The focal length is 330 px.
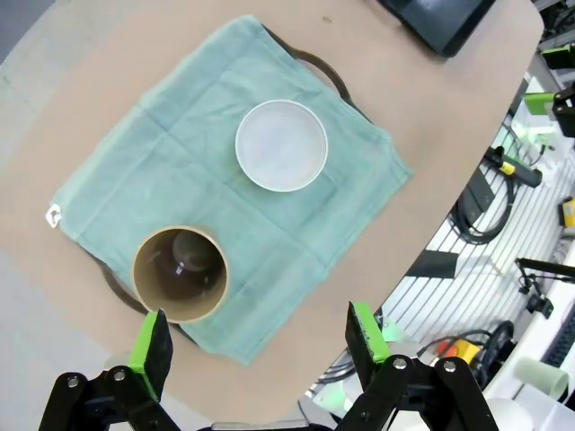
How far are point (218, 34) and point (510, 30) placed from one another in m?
0.642

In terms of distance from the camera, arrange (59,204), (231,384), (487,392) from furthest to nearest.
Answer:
(487,392)
(231,384)
(59,204)

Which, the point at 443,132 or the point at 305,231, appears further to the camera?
the point at 443,132

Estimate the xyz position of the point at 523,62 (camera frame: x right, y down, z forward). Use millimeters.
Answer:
(541, -358, 519)

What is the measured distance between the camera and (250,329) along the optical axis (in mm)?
441

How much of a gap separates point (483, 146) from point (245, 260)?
0.464 meters

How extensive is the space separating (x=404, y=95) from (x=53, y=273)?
0.610 m

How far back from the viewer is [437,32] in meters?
0.474

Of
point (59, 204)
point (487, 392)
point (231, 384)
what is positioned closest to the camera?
point (59, 204)

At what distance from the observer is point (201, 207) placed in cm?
42.6

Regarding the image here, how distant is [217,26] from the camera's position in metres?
0.417

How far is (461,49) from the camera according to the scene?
48.6cm

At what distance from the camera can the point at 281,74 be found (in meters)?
0.426

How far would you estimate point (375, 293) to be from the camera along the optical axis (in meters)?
0.484

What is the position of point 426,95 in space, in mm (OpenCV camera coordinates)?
(242, -211, 478)

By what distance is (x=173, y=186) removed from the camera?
16.38 inches

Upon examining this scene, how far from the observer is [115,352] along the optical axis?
42.1 centimetres

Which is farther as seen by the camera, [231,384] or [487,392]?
[487,392]

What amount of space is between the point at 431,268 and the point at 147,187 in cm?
56.9

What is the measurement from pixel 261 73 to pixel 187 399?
0.499 m

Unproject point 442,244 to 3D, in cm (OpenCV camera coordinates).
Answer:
(35.8, 4.9, 66.2)

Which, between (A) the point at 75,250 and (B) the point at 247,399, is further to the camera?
(B) the point at 247,399

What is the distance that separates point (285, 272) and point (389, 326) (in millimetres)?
335
